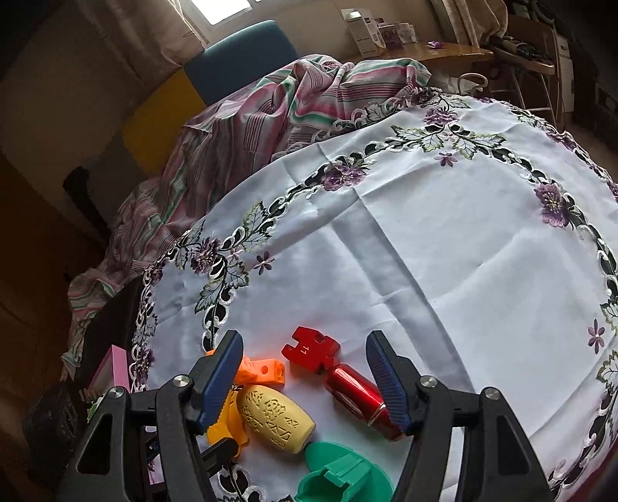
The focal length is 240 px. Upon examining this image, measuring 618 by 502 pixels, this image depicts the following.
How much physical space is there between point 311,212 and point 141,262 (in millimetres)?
514

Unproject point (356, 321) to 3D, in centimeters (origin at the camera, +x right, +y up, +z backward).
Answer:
(4.4, -4.3, -19.4)

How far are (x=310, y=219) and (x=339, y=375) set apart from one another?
185 mm

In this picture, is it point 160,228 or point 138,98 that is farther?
point 138,98

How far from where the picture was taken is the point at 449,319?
0.156 meters

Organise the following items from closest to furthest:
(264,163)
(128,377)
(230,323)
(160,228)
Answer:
(230,323)
(128,377)
(264,163)
(160,228)

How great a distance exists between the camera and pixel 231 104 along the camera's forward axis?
47.6 centimetres

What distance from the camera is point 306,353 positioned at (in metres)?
0.183

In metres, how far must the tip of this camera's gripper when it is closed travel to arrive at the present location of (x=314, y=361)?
0.060

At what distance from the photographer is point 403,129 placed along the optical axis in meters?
0.298

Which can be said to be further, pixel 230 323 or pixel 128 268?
pixel 128 268

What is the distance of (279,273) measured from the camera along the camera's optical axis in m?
0.261

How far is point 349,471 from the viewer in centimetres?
10.3

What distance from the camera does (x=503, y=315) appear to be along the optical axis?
13.4 cm

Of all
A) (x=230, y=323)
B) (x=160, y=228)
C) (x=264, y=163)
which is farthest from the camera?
(x=160, y=228)

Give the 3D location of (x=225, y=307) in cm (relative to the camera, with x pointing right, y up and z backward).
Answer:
(-9.3, -4.4, -27.0)

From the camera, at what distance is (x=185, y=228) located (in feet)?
1.812

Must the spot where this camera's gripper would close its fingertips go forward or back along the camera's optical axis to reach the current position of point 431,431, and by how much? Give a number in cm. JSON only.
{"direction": "back", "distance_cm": 8.2}

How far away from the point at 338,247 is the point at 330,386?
13.8cm

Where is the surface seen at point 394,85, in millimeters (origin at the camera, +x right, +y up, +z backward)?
(167, 340, -317)

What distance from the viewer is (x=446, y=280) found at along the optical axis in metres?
0.172

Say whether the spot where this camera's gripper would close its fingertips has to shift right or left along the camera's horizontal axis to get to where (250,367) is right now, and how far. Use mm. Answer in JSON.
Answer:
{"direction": "left", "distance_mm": 46}

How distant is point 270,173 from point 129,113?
0.973 m

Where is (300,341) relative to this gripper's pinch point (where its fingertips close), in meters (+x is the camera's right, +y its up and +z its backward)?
(-0.004, -0.024, -0.063)

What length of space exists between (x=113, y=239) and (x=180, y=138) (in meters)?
0.521

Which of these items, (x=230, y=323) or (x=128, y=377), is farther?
(x=128, y=377)

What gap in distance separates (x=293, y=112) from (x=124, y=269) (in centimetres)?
67.8
